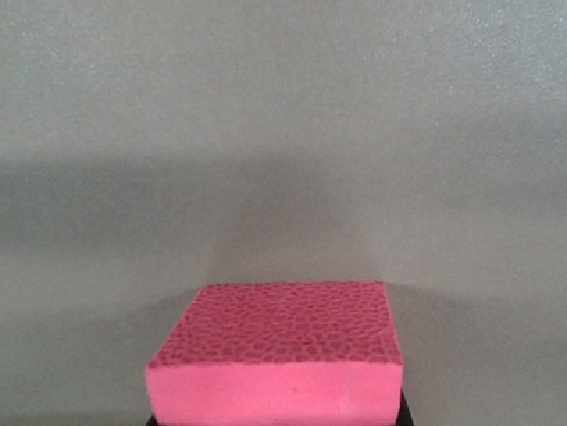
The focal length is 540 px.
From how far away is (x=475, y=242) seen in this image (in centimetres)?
16.9

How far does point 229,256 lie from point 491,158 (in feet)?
0.292

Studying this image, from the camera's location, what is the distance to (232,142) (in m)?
0.171

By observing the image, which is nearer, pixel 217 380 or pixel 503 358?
pixel 217 380

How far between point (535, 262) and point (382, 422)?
3.21 inches

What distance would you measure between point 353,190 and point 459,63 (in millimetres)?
50

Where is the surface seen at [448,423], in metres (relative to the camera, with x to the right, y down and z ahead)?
(0.057, 0.073, 0.182)

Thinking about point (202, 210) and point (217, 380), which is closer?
point (217, 380)

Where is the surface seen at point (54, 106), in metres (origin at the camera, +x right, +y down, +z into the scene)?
(-0.072, -0.034, 0.175)

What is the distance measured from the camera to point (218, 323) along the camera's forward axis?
0.143 metres

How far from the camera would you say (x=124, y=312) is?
0.610 feet

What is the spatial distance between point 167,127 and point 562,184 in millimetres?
125

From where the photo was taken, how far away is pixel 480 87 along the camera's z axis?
160 millimetres

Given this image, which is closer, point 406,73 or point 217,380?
point 217,380

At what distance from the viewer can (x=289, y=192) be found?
0.565ft

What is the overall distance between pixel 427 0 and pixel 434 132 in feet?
0.130

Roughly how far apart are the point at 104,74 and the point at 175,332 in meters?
0.085

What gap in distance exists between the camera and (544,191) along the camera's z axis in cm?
16.3

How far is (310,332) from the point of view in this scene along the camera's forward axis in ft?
0.441

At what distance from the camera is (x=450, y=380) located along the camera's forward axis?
179mm

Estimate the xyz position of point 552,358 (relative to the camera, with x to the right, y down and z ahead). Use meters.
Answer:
(0.090, 0.049, 0.174)
